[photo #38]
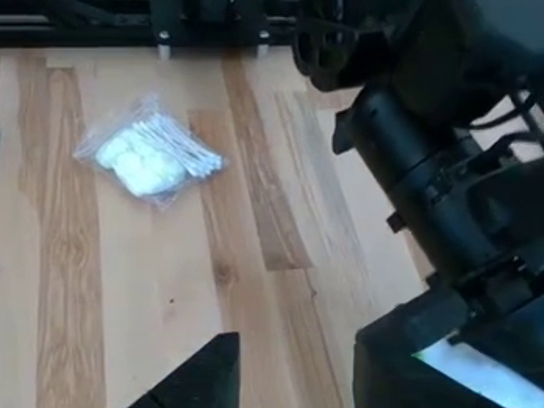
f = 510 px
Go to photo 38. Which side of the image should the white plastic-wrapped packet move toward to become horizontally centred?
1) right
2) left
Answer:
1) right
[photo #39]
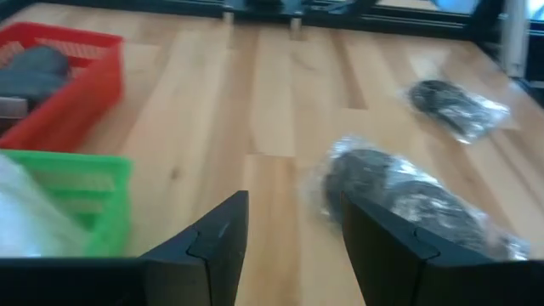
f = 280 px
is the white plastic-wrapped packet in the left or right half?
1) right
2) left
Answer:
1) right
